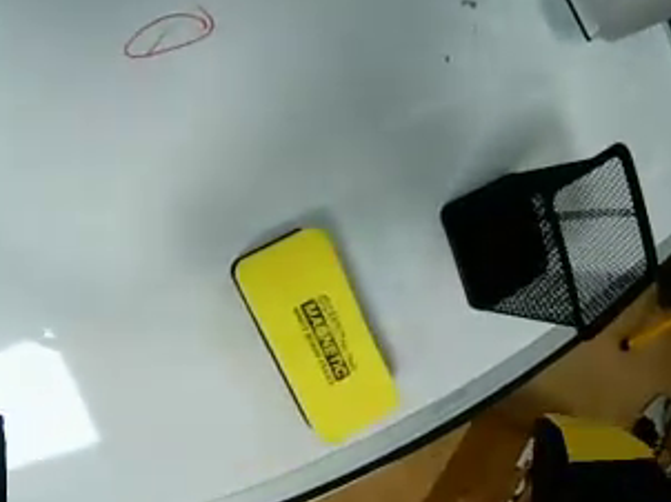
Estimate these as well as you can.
Measured across, the yellow plastic whiteboard eraser comes to 4.9 centimeters.
In camera coordinates, the yellow plastic whiteboard eraser has a depth of 22.6 centimeters.
